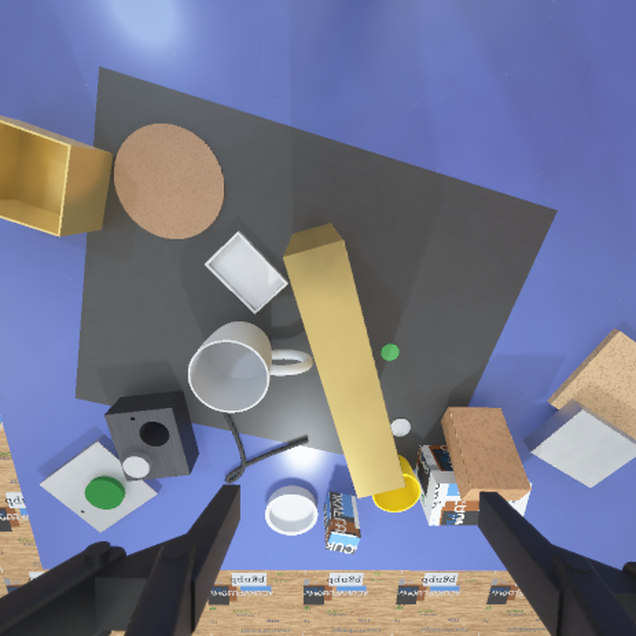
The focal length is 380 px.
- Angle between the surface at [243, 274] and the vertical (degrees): 90 deg
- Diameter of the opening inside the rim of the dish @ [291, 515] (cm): 5.7 cm
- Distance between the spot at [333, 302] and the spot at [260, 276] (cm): 16.3 cm
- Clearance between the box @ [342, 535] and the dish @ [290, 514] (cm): 0.8 cm
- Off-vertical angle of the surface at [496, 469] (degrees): 27 deg
